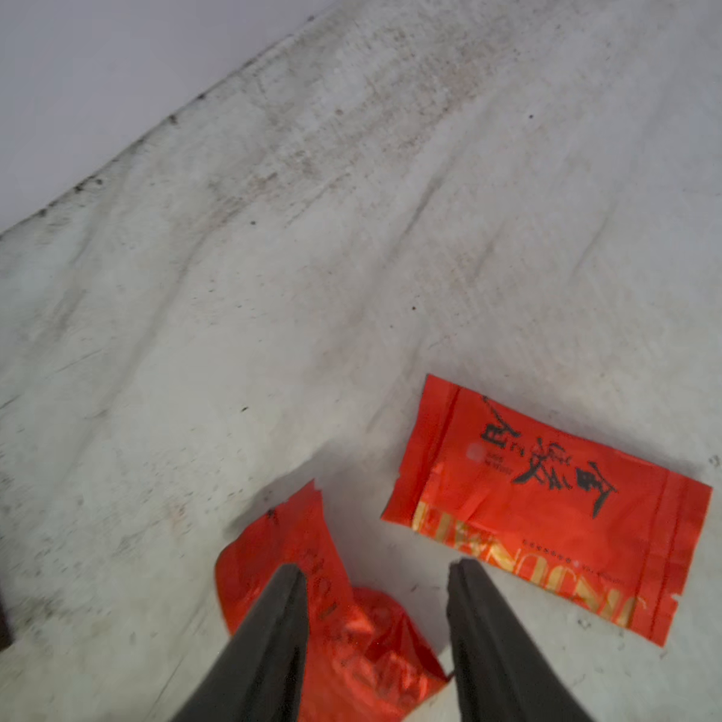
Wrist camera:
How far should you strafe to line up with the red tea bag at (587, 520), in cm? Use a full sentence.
The lateral move that lines the hand up with the red tea bag at (587, 520) is 7.6 centimeters right.
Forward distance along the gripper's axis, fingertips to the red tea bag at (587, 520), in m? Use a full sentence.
Measured along the approach axis, the fingertips are short of the red tea bag at (587, 520) by 0.043 meters.
